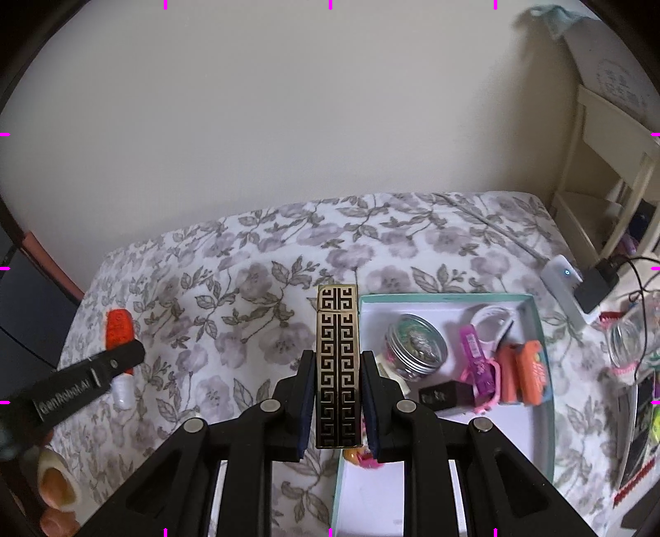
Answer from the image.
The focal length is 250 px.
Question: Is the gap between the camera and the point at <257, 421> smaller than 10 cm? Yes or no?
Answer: yes

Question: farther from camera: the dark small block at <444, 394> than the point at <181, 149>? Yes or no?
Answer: no

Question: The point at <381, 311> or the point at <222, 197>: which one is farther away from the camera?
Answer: point at <222, 197>

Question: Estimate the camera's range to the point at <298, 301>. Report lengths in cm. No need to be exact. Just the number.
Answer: 36

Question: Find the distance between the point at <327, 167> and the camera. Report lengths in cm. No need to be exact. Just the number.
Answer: 44

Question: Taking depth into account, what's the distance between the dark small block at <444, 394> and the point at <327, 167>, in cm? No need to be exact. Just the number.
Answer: 42

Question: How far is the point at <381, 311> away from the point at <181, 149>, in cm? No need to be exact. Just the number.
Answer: 51

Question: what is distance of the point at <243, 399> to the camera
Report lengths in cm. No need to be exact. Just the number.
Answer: 29

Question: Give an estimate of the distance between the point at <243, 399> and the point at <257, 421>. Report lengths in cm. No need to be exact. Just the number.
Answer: 26

